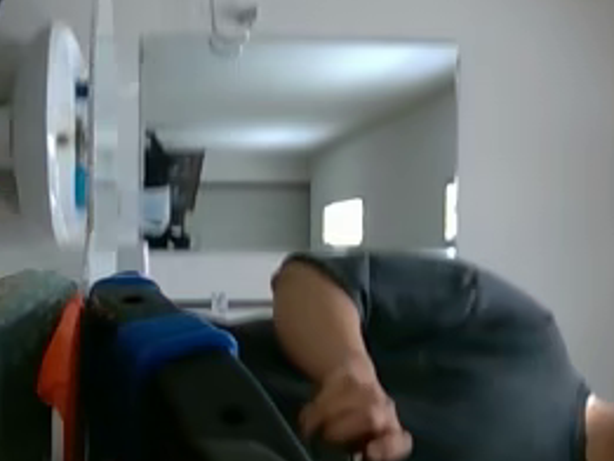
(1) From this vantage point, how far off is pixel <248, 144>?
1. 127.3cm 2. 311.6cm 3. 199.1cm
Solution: 2
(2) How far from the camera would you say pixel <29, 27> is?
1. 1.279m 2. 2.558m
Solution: 2
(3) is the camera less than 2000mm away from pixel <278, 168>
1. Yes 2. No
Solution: 2
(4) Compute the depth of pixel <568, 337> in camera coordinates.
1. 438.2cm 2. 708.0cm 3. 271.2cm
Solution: 3
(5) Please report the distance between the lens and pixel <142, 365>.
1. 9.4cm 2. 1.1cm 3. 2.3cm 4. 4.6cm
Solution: 1
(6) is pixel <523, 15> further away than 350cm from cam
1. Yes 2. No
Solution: 2
